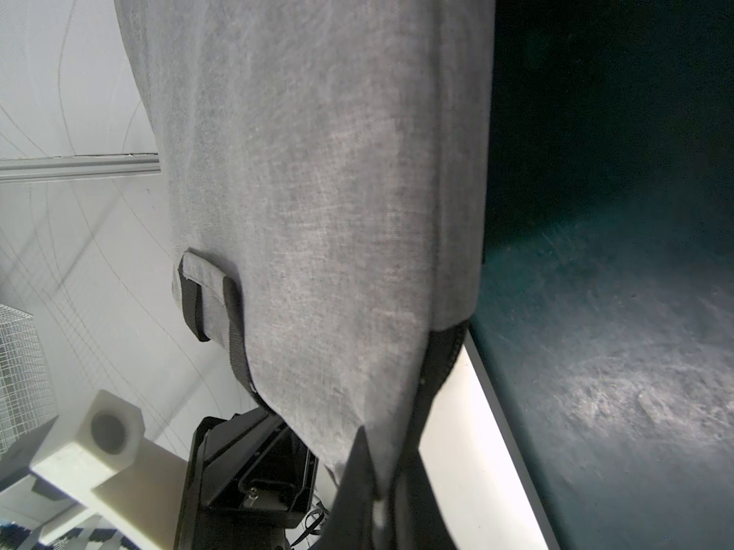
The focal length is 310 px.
In this photo, of point (419,515) and point (60,118), the more distant one is point (60,118).
In this image, the depth of point (564,410) is roughly 154 mm.
Between point (111,109) and point (389,120), the one that comes first in depth is point (389,120).
Depth-wise, of point (219,22) and point (17,89), the nearer is point (219,22).
Going straight from point (17,89) to point (419,515) covers 792 mm.
A string stretched from point (111,109) to point (60,118) would measure 82 mm.
